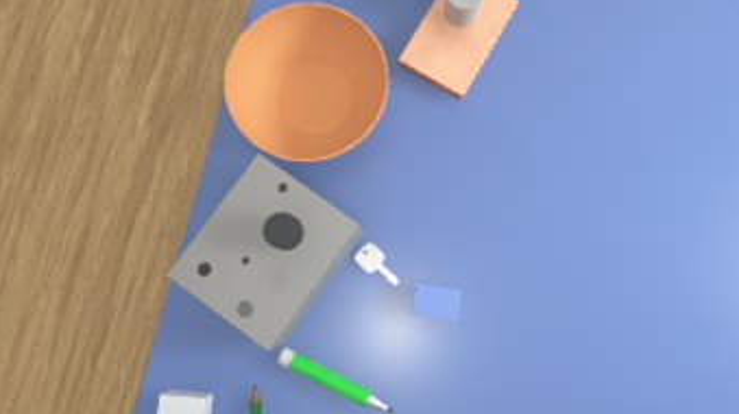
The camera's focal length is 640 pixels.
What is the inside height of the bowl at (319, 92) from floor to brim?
about 57 millimeters

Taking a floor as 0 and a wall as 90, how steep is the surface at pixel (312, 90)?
about 0°

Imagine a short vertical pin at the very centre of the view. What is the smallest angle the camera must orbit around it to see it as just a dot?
about 7°

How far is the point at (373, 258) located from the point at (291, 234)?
about 121 millimeters

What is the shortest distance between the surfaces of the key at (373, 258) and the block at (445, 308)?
about 17 millimeters

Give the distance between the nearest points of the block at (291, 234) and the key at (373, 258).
about 8 millimeters

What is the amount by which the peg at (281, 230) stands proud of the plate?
about 24 millimeters

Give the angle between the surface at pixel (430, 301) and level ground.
about 0°

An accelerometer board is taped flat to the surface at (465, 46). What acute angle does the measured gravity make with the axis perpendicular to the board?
about 0°

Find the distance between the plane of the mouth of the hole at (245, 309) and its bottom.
about 8 millimeters

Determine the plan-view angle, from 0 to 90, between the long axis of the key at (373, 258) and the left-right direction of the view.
about 44°

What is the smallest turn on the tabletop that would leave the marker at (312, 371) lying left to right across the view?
about 27°

